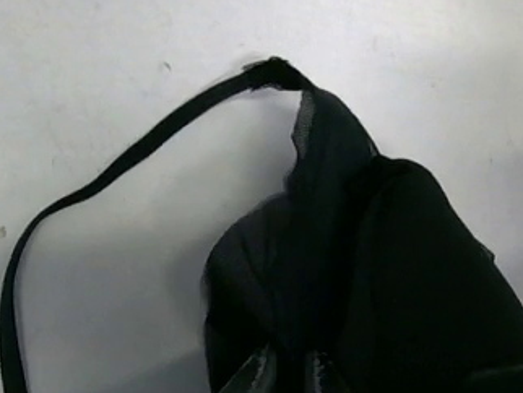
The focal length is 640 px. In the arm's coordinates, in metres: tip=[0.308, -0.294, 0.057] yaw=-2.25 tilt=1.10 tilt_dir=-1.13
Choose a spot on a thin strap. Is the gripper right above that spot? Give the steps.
Thin strap: at (273, 72)
Spot straight below the gripper: (196, 353)
Error right in the picture ≈ 0.023 m
Error up in the picture ≈ 0.088 m
Picture right, in the arm's axes = (cos(yaw), sin(yaw)) = (cos(-2.25), sin(-2.25)) = (-0.628, -0.778)
Picture up, in the arm's axes = (-sin(yaw), cos(yaw)) = (0.778, -0.628)
Move = error right × picture right + error up × picture up = 0.023 × (-0.628, -0.778) + 0.088 × (0.778, -0.628) = (0.054, -0.073) m
Target = tip + move = (0.308, -0.294) + (0.054, -0.073) = (0.362, -0.367) m
Length of the move = √(0.054² + (-0.073)²) = 0.091 m
Lined up (within 0.02 m)? 0.091 ≥ 0.02, so no
